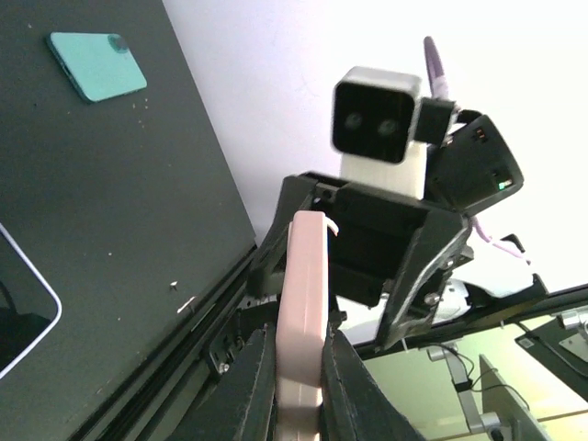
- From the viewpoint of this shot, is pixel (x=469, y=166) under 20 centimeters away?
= no
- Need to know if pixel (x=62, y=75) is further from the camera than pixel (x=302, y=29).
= no
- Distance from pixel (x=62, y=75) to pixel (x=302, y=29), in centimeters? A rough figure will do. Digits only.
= 49
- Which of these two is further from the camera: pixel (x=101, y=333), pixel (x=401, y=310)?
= pixel (x=101, y=333)
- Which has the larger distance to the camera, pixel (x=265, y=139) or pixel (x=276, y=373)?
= pixel (x=265, y=139)
